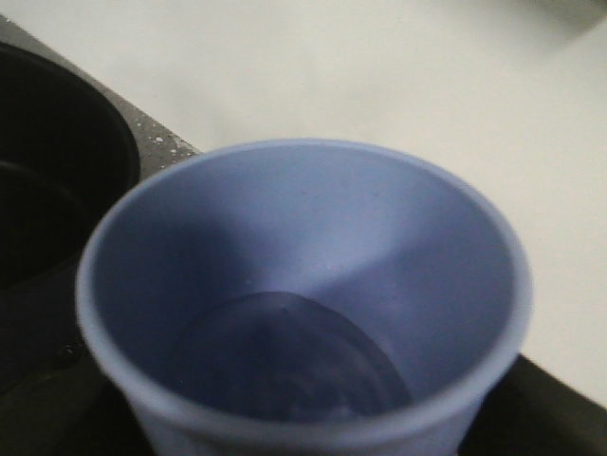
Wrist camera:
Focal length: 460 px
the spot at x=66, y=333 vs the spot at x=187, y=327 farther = The spot at x=66, y=333.
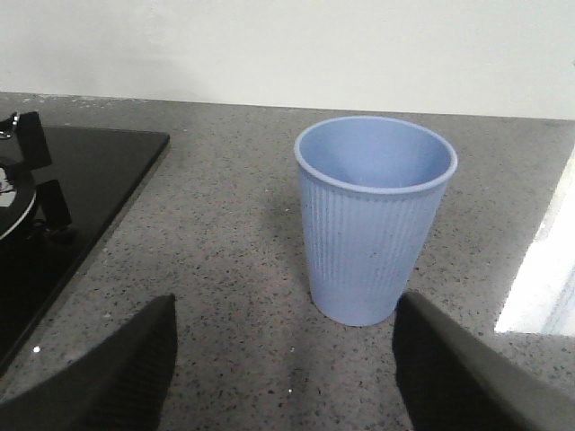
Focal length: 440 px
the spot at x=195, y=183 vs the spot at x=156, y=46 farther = The spot at x=156, y=46.
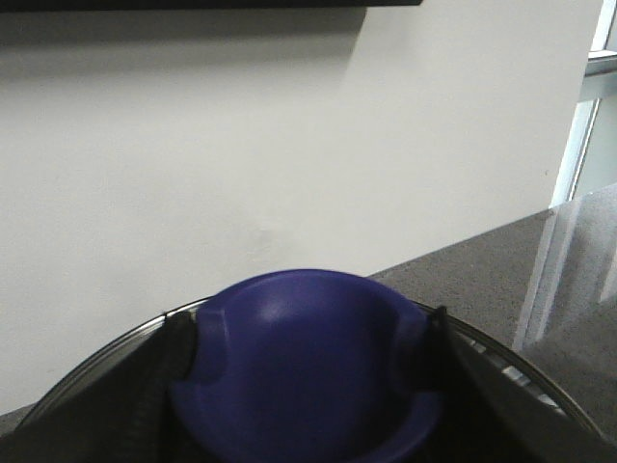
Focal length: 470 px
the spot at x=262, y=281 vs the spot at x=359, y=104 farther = The spot at x=359, y=104.
